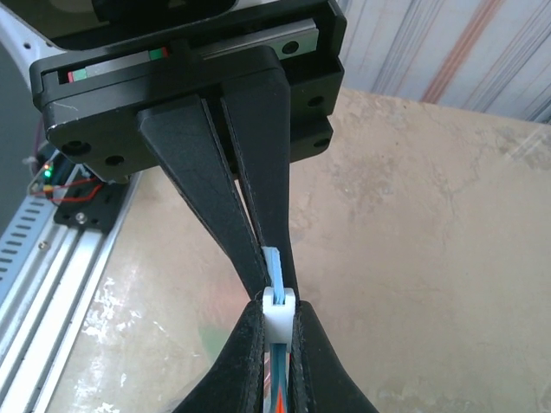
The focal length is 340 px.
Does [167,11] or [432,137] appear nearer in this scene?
[167,11]

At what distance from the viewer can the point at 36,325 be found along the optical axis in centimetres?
35.9

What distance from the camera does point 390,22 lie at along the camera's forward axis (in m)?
0.575

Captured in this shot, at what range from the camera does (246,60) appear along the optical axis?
10.1 centimetres

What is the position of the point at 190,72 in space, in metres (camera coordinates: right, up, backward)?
(-0.025, 0.039, -0.099)

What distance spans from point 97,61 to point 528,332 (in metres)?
0.526

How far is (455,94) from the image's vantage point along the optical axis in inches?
26.62

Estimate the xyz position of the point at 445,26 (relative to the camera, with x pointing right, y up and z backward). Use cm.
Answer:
(28.7, 30.4, -56.9)

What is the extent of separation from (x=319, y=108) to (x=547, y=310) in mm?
483

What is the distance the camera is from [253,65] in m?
0.100

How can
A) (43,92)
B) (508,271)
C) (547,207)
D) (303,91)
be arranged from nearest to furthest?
(43,92)
(303,91)
(508,271)
(547,207)

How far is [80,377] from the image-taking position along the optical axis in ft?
1.114

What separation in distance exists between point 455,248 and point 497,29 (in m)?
0.384

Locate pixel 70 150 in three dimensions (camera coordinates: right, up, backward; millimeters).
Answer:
(-64, 17, -105)

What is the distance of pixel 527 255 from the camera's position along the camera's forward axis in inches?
18.91

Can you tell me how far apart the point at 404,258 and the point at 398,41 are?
0.393 m

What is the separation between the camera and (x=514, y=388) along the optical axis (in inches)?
15.14

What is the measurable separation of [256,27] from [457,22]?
23.66 inches

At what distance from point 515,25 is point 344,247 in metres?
0.475

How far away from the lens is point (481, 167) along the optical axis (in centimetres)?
56.1

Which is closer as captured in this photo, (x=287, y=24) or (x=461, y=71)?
(x=287, y=24)

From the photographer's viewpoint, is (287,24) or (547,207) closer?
(287,24)

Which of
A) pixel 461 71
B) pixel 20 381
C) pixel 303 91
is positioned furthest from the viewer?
pixel 461 71
